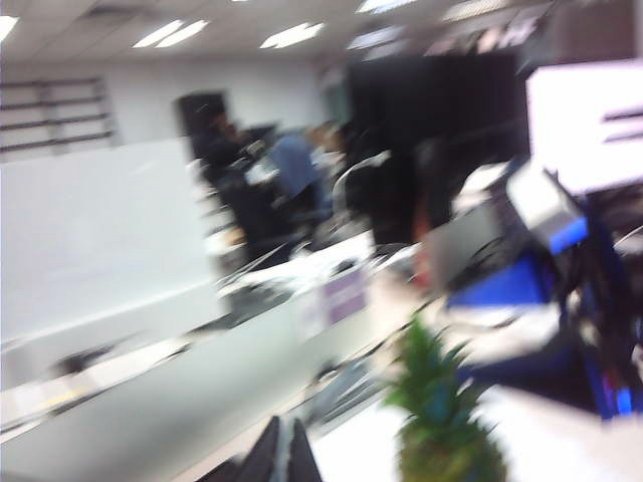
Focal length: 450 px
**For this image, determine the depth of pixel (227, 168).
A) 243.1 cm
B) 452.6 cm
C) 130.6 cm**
A)

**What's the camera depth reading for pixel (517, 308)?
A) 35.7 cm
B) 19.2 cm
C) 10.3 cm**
A)

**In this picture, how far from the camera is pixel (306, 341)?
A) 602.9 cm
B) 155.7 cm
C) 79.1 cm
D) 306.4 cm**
C)

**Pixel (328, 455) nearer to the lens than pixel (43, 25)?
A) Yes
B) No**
A)

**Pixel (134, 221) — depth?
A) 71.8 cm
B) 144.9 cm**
A)

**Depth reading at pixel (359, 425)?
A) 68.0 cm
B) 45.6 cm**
A)

